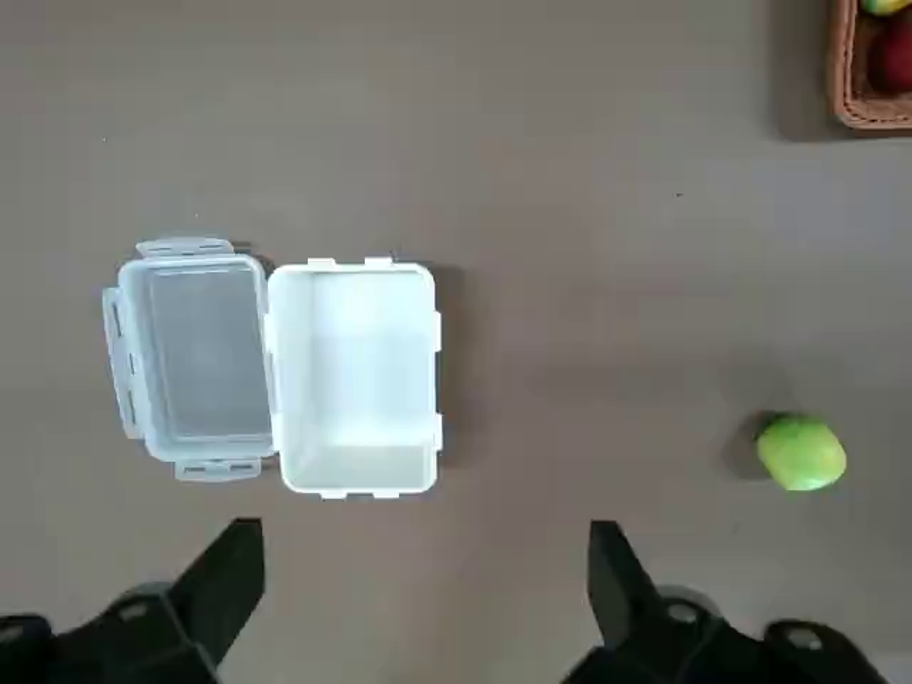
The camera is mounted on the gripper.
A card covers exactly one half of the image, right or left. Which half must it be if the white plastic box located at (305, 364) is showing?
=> right
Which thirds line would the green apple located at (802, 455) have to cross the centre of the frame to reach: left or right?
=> left
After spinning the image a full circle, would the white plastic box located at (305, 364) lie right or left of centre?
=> left
